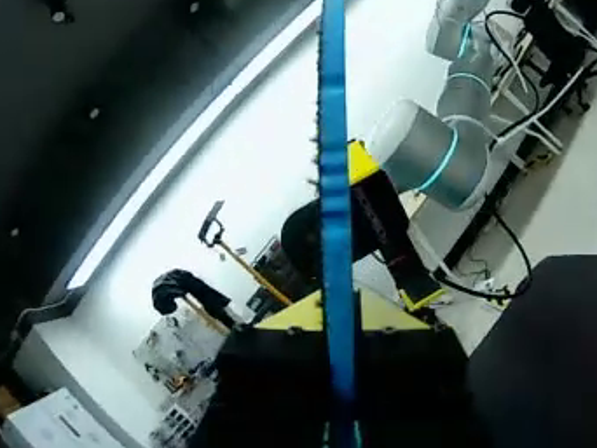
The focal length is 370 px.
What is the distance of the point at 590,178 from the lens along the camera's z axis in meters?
1.782

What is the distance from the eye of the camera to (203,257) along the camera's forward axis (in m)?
3.275

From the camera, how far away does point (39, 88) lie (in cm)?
223.0

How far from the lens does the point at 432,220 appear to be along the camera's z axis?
315.4cm

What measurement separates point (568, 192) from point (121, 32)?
365.0 cm

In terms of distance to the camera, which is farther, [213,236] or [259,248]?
[259,248]

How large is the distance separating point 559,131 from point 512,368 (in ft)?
10.113

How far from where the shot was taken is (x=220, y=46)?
3.050 meters

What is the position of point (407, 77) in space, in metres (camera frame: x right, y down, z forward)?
(1.015, -1.357, 3.131)

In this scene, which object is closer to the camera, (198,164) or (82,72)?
(82,72)

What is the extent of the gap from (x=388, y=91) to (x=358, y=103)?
0.307 metres

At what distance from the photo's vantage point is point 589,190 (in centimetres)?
172.9

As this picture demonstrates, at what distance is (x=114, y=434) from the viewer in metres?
2.592

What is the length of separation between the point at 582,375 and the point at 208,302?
2481 mm

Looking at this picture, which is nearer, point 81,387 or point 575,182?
point 575,182

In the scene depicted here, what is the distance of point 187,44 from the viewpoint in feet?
10.110

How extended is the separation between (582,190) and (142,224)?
3.653 meters

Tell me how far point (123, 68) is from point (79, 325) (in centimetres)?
271.9

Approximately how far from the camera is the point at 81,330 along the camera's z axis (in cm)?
342.0

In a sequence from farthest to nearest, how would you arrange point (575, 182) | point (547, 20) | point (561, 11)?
point (561, 11) > point (547, 20) > point (575, 182)

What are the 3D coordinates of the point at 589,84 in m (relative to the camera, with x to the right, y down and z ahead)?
(2.678, -1.183, 2.425)

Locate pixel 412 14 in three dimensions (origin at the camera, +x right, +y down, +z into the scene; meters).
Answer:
(1.133, -2.087, 3.133)

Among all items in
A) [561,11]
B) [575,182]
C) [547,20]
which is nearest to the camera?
[575,182]
